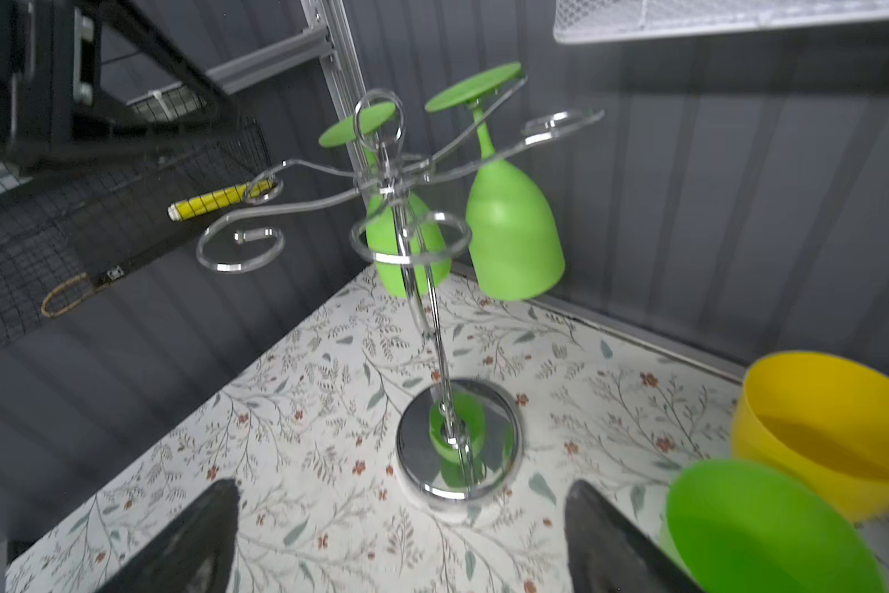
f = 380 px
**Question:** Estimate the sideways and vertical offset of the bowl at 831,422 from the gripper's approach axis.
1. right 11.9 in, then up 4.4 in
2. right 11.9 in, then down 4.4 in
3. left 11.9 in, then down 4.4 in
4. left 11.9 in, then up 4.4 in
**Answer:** 2

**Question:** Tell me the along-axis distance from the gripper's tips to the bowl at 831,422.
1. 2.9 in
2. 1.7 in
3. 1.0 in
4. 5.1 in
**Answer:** 4

